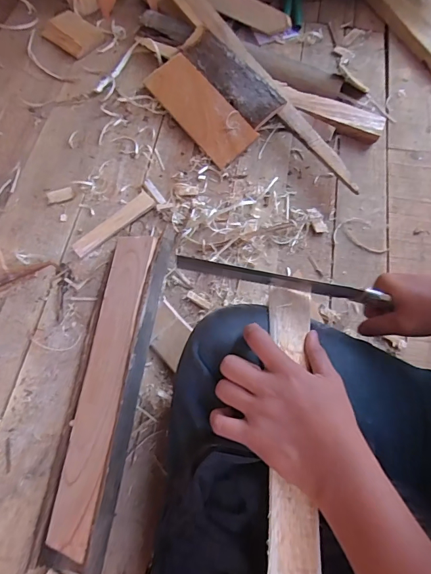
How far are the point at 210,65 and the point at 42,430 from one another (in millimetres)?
681

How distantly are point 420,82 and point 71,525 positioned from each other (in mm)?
951

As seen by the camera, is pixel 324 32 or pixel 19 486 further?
pixel 324 32

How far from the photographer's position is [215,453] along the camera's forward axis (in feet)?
1.175

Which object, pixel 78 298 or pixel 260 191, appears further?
pixel 260 191

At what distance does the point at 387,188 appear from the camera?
2.280ft

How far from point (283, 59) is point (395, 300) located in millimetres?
620

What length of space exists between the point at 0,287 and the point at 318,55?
30.25 inches

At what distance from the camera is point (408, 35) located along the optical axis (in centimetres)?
81.9

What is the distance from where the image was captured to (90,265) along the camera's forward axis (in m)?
0.624

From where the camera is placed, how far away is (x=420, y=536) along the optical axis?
0.288 metres

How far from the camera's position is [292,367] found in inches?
14.05

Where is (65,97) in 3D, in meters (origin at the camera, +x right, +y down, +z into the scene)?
(-0.296, -0.379, 0.748)

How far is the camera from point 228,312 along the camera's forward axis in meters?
0.414

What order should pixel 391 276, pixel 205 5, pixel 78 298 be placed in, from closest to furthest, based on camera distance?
pixel 391 276
pixel 78 298
pixel 205 5

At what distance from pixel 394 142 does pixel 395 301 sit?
461 mm

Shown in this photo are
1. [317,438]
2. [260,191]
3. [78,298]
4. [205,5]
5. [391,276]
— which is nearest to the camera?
[317,438]

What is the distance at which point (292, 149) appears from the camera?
2.358 ft

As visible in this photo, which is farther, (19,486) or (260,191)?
(260,191)

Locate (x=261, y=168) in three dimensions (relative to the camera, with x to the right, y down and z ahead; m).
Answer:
(0.083, -0.218, 0.698)

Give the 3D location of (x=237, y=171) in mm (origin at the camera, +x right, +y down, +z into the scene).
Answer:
(40, -211, 692)

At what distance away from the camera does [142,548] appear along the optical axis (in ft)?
1.668

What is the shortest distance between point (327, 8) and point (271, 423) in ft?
3.072
